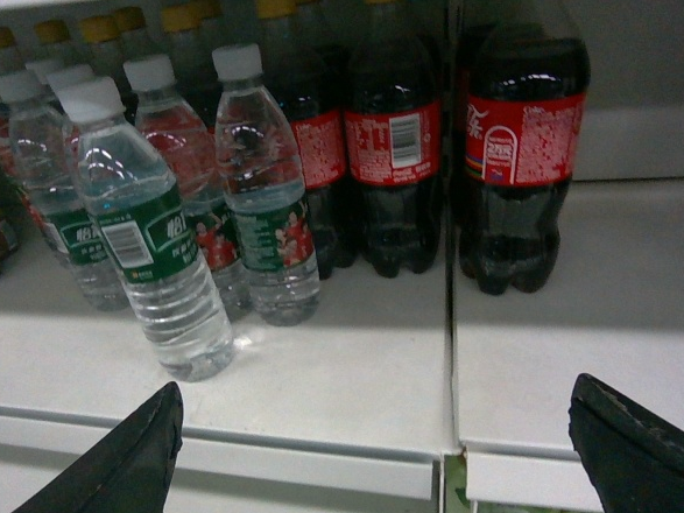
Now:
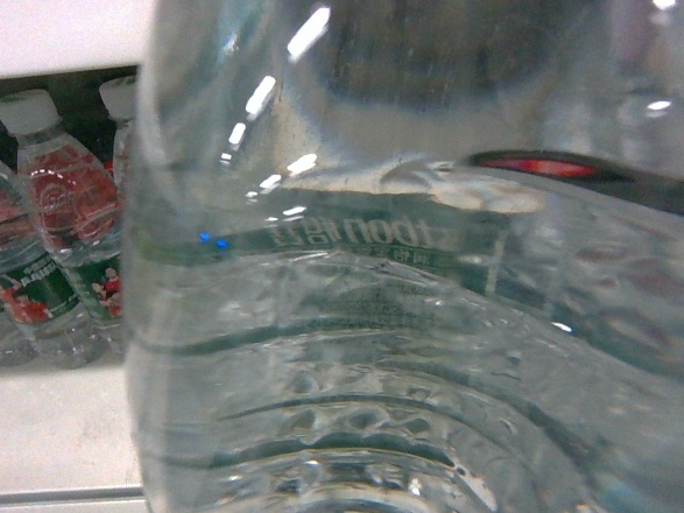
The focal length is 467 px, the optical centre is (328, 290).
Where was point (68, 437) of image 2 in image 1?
[146, 376]
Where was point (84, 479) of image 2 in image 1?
hidden
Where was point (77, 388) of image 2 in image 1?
hidden
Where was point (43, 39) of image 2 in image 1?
out of view
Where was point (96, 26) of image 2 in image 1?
out of view
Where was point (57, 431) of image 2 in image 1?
[138, 370]
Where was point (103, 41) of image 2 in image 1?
out of view
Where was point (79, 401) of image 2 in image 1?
hidden
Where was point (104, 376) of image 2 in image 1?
hidden
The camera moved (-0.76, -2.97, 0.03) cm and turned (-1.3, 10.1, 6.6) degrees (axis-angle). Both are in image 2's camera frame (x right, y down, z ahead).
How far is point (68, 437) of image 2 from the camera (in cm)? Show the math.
Same point in image 1: (146, 376)
Lens distortion: small
Corrected for the turn = (146, 376) rotated by (1.3, -10.1, -6.6) degrees = (56, 399)
Disparity in y = 399 - 437 = -38 px
Pixels from centre = 399 - 290 = 109 px
Depth = (focal length × move down - pixels from centre × move ahead) / disparity = (467 × (-2.97) - 109 × 0.03) / (-38) = (-1386.99 - 3.27) / (-38) = -1390.26 / (-38) = 36.6 cm
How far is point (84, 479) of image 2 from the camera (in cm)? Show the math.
Same point in image 1: hidden, so can't triangulate
Depth by eye ≈ 33.6 cm
